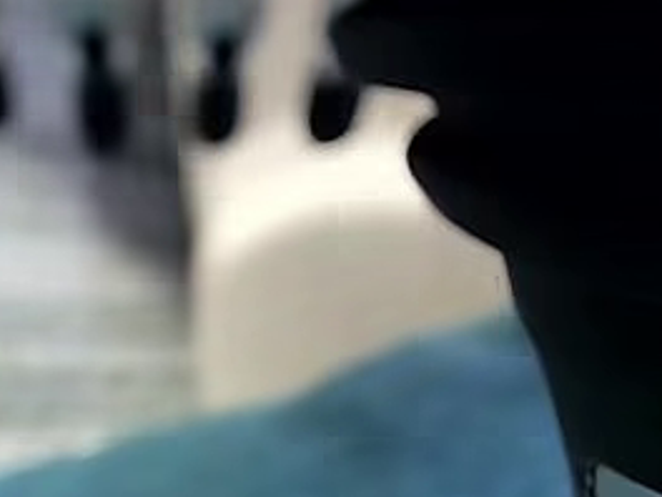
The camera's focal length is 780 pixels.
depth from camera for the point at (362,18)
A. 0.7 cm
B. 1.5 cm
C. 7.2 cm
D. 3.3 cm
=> C
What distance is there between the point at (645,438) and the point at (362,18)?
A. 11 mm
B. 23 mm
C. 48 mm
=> C
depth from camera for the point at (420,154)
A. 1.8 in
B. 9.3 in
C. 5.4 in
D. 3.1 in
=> D
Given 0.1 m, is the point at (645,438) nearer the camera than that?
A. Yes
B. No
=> A
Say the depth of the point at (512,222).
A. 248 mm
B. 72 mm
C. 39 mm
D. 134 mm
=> B
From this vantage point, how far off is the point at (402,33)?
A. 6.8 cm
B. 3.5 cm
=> A
